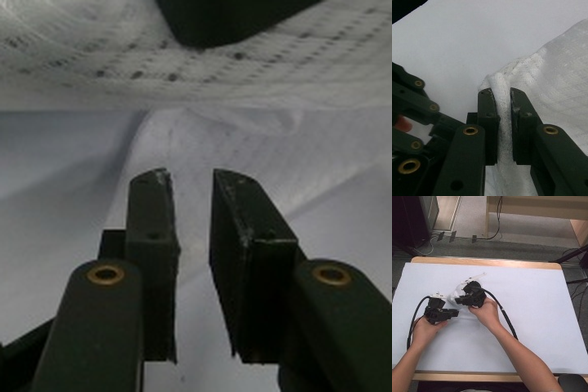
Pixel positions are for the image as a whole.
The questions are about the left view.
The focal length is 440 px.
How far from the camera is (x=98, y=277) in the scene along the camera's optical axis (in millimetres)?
67

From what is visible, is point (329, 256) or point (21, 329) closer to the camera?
point (21, 329)

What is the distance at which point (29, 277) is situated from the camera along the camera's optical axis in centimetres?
11.0

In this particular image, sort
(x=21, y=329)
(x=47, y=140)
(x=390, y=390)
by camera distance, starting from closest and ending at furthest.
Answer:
(x=390, y=390) → (x=21, y=329) → (x=47, y=140)

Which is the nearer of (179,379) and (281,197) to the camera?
(179,379)

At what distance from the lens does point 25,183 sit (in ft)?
0.394

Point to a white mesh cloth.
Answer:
(19, 39)

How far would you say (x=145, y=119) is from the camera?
0.143 metres

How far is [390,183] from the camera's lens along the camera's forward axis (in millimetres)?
173

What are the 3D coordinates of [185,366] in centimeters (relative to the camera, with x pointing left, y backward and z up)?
(0.3, -11.6, -4.5)

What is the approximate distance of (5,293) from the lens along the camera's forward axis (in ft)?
0.349

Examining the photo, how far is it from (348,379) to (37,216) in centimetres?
9.0

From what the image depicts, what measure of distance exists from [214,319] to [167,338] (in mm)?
50

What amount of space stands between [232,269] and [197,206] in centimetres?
5.1

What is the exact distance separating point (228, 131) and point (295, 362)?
9.2 centimetres

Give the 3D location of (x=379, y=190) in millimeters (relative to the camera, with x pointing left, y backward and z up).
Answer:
(-66, -170, 2)

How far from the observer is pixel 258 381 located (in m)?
0.122

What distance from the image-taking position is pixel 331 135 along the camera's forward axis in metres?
0.167
